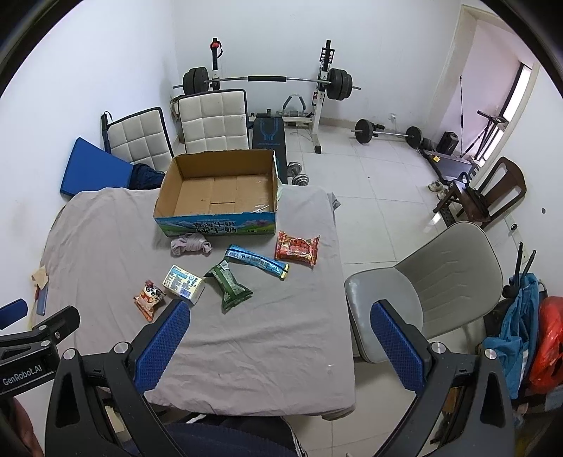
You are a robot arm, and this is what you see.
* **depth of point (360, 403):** 110.7 cm.
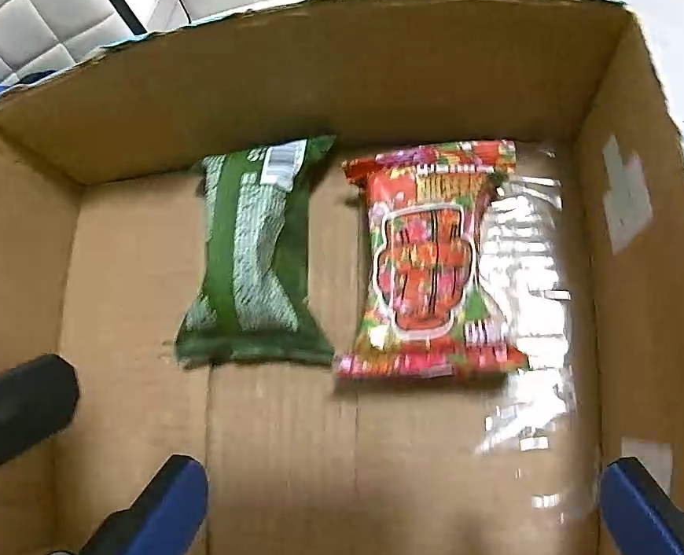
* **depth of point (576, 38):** 19.5 cm.
